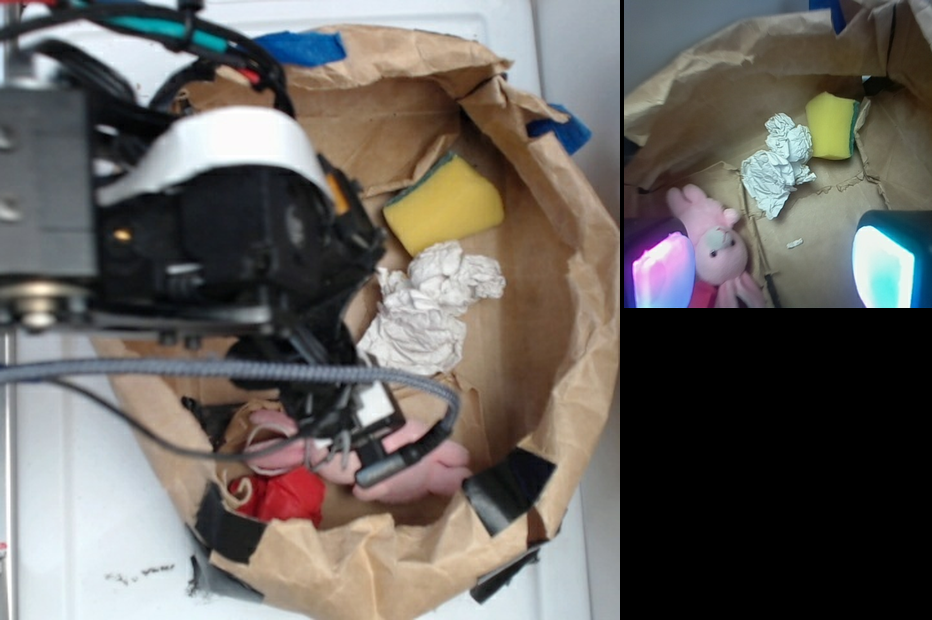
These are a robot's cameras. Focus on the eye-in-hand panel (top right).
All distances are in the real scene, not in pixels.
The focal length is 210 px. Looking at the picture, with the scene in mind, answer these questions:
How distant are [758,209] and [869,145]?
0.367ft

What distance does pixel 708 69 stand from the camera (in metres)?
0.127

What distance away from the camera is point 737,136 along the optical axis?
204mm

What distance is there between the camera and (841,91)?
21.0 centimetres

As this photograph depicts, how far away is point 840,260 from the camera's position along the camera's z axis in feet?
0.527

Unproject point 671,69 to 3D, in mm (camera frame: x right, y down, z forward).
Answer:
(-64, -51, 122)

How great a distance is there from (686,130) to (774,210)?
0.100m

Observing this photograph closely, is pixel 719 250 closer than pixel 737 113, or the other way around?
pixel 719 250

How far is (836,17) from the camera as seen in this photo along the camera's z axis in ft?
0.405

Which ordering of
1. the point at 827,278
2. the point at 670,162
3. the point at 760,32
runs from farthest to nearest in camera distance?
the point at 670,162
the point at 827,278
the point at 760,32

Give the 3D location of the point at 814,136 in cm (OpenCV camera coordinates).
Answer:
(3.0, -1.4, 17.6)

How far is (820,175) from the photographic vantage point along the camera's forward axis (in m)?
0.186

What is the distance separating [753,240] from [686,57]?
141 millimetres

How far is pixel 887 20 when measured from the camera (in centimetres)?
11.1

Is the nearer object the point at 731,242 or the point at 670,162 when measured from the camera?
the point at 731,242

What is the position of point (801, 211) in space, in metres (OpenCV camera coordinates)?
(0.020, 0.048, 0.176)

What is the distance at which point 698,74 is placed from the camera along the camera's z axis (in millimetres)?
126

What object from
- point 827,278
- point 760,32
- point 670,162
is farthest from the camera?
point 670,162

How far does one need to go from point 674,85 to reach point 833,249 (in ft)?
0.529

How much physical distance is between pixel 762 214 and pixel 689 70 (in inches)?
4.80

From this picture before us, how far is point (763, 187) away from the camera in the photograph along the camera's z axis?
0.167m

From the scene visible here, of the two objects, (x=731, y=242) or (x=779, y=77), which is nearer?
(x=731, y=242)

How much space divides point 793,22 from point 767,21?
0.016 metres
